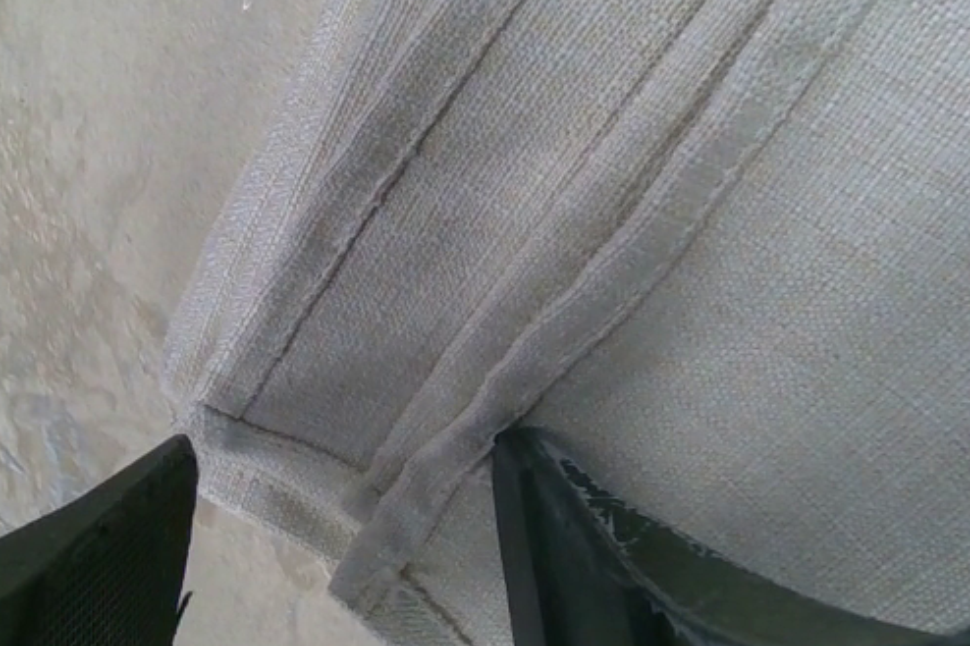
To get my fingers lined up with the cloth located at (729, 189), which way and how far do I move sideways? 56mm right
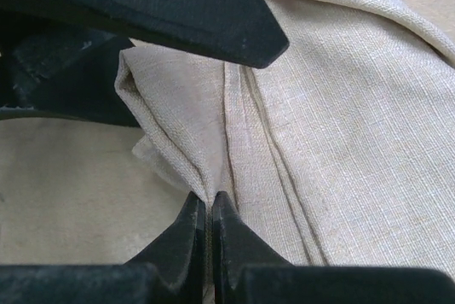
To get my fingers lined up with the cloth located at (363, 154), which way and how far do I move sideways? 66mm right
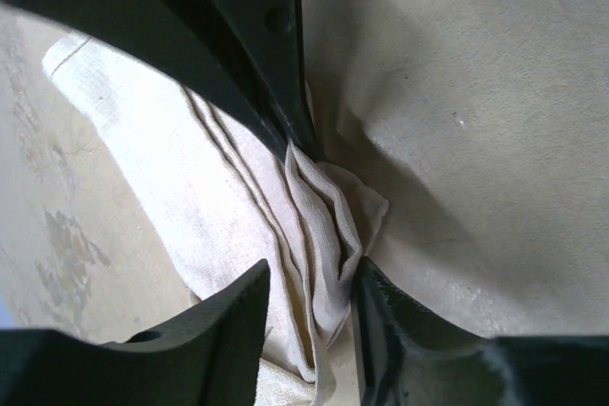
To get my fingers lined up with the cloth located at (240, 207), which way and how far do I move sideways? 43mm left
